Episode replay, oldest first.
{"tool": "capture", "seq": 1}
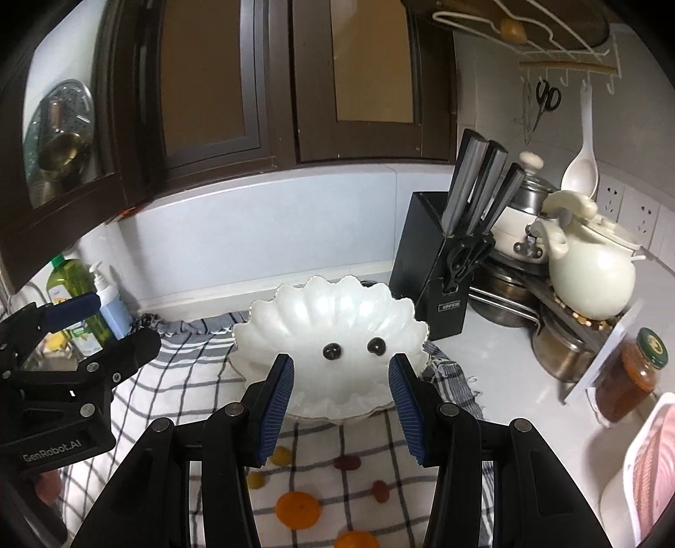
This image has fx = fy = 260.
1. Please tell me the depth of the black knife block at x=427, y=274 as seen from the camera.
~0.365 m
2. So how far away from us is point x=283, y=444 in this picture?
~0.284 m
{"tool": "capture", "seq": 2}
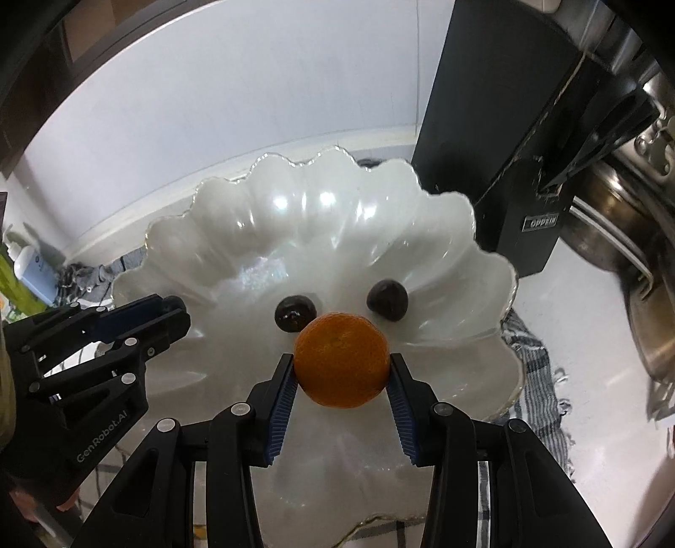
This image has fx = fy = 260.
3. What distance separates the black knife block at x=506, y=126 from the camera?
~0.103 m
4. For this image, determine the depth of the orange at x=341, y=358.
~0.104 m
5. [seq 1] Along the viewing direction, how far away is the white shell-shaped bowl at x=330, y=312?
~0.469 m
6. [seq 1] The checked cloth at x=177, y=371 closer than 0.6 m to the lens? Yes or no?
yes
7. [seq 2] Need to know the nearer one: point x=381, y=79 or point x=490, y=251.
point x=490, y=251
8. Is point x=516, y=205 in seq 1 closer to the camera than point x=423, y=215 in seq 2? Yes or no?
no
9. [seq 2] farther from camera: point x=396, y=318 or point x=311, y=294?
point x=311, y=294
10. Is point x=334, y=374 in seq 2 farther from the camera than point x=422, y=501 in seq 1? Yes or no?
no
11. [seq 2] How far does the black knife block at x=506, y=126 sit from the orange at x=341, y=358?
~0.152 m
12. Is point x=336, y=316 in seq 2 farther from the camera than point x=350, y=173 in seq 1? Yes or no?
no
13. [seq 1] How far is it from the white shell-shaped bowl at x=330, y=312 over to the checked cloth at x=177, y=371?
~0.301 m
